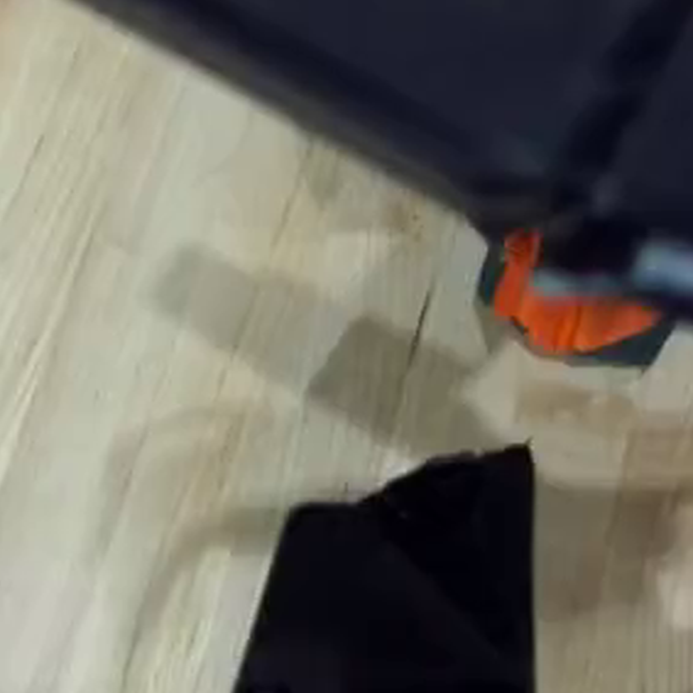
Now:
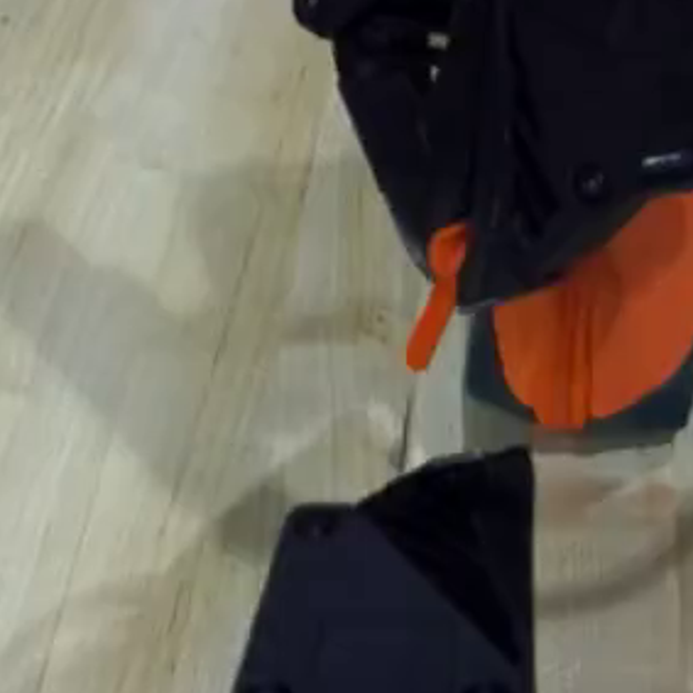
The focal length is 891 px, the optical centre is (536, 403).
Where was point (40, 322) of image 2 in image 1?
[141, 186]
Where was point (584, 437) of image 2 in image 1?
[565, 356]
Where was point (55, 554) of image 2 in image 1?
[143, 384]
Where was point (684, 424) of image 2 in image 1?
[652, 353]
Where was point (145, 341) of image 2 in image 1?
[222, 214]
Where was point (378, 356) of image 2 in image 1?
[408, 251]
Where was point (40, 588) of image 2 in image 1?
[131, 409]
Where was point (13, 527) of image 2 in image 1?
[114, 358]
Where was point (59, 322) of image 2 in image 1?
[156, 188]
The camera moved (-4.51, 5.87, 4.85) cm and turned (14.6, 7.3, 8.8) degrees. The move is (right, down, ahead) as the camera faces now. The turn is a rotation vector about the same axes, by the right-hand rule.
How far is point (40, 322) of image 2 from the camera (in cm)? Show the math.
In image 1: (141, 186)
Lens distortion: small
With the camera's turn undone = (141, 186) rotated by (-14.6, -7.3, -8.8) degrees = (-7, 484)
Disparity in y = 484 - 322 = 162 px
Pixels from centre = 484 - 403 = 81 px
Depth = (focal length · move down - pixels from centre · move ahead) / disparity = (891 · 5.87 - 81 · 4.85) / 162 = (5230.17 - 392.85) / 162 = 4837.32 / 162 = 29.9 cm
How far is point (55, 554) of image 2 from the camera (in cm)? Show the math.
In image 1: (143, 384)
Lens distortion: small
With the camera's turn undone = (143, 384) rotated by (-14.6, -7.3, -8.8) degrees = (0, 699)
Disparity in y = 699 - 554 = 145 px
Pixels from centre = 699 - 403 = 296 px
Depth = (focal length · move down - pixels from centre · move ahead) / disparity = (891 · 5.87 - 296 · 4.85) / 145 = (5230.17 - 1435.6) / 145 = 3794.57 / 145 = 26.2 cm
